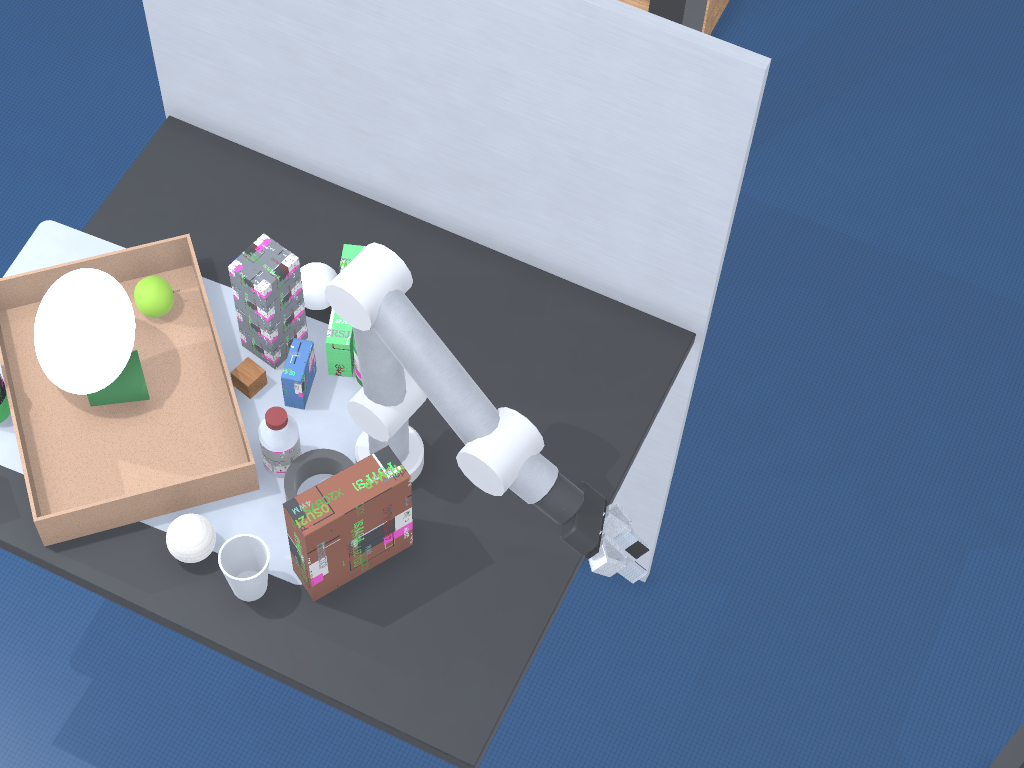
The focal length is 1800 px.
the box at (298, 373) z distance from camera (metres) = 2.51
the ball at (316, 284) distance from viewpoint (metres) = 2.61
depth reading for the block at (249, 377) (metres) = 2.56
the block at (249, 377) → the box at (298, 373) length (metres) = 0.09
depth reading for the spot at (653, 464) (metres) = 3.04
the spot at (964, 421) distance from lens (metres) = 3.62
larger camera distance the spot at (1004, 201) or the spot at (396, 221) = spot at (1004, 201)
